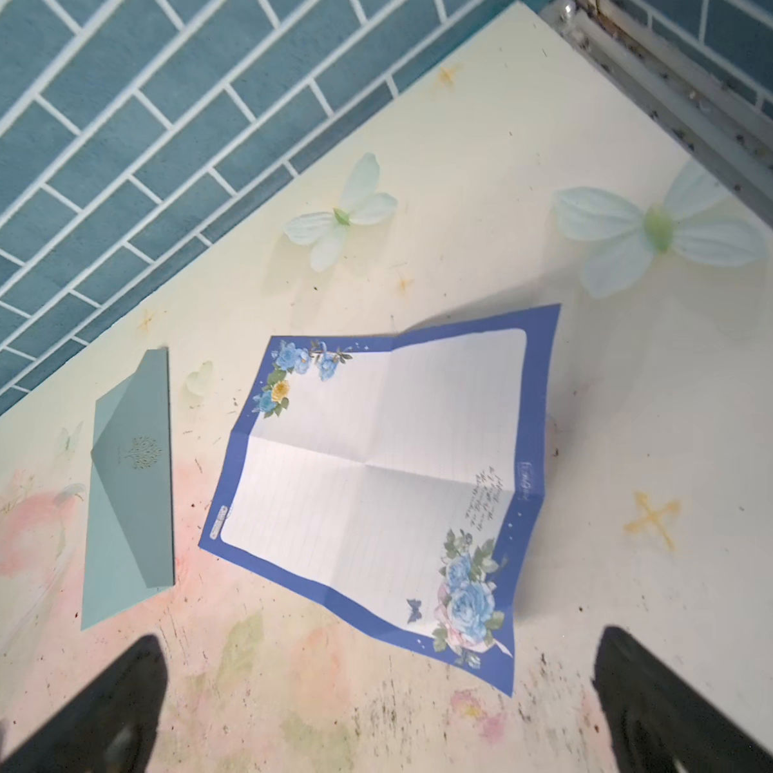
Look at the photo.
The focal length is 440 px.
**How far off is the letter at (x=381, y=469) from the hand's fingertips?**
18.8 centimeters

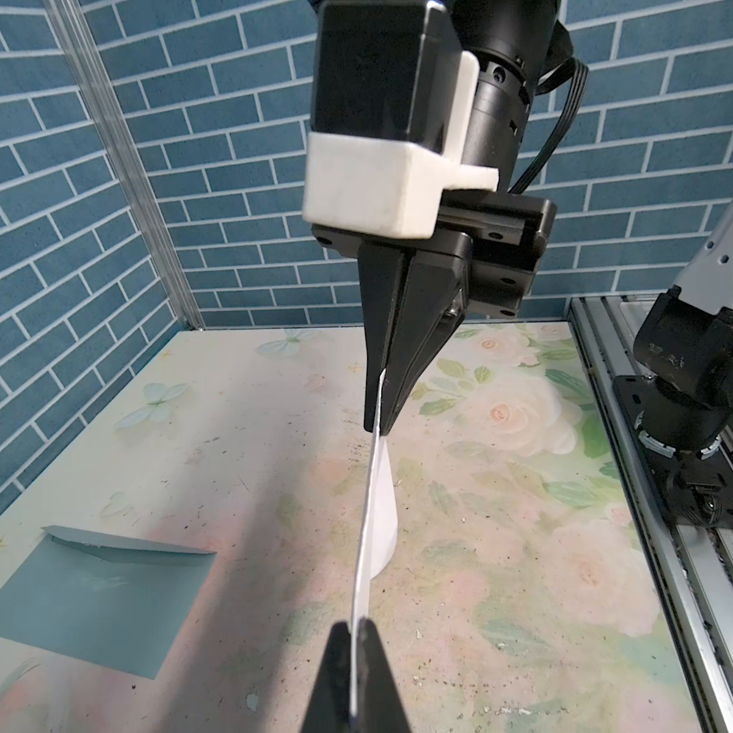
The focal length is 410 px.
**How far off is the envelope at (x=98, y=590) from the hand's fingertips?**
42.4 centimeters

